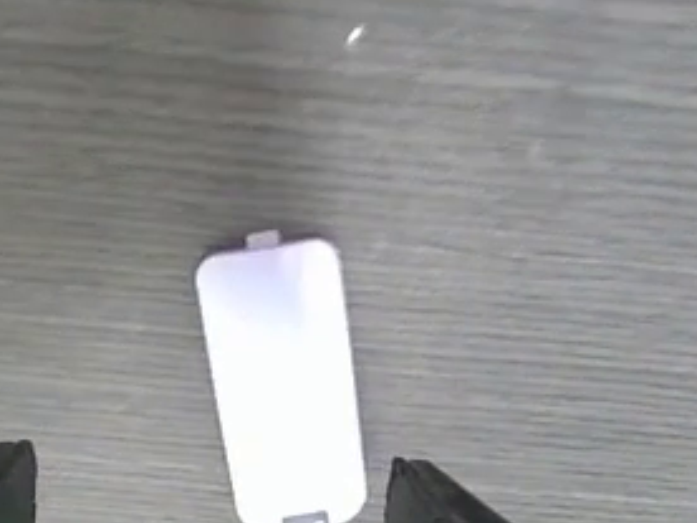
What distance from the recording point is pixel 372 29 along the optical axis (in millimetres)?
176

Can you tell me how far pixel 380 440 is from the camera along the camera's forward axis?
0.675 feet

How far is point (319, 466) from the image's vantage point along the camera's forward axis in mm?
199

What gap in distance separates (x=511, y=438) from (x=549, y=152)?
0.198 ft

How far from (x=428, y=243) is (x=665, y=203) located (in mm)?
45

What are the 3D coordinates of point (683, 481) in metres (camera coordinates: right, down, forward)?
(0.071, 0.048, 0.219)

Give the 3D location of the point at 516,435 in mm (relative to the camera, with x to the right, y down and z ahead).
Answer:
(35, 37, 210)

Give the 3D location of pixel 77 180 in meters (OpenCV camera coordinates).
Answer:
(-0.050, -0.015, 0.178)

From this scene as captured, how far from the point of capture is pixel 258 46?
0.17 metres

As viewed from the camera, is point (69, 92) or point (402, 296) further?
point (402, 296)

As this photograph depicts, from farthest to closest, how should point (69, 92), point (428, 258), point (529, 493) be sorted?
point (529, 493), point (428, 258), point (69, 92)

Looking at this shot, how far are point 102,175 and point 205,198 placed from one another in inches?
0.76

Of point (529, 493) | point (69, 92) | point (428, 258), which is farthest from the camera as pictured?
point (529, 493)

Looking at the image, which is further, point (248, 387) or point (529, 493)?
point (529, 493)

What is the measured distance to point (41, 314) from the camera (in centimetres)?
18.6

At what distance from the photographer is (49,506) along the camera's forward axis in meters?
0.20

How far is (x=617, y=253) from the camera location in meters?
0.20

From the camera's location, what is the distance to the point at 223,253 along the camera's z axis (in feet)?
0.61

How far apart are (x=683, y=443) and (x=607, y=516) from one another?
23 mm

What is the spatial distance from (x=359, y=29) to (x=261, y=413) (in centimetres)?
7.5

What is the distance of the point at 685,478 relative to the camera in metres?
0.22

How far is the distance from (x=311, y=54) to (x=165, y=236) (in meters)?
0.04

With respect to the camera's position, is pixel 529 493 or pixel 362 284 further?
pixel 529 493
